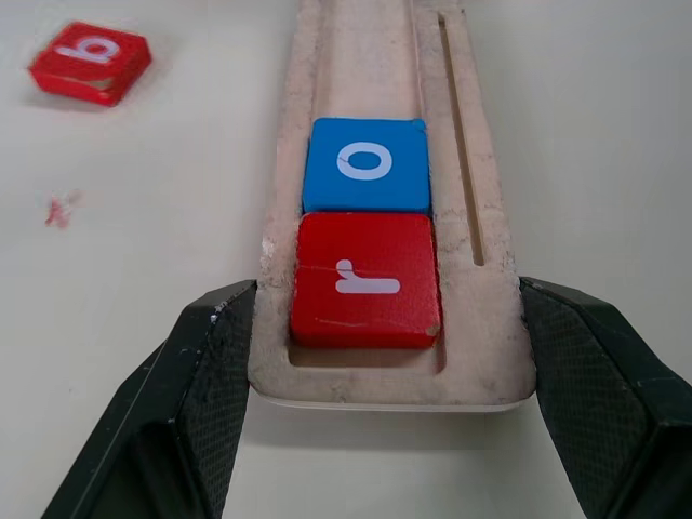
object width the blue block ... 3 cm
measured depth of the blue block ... 11 cm
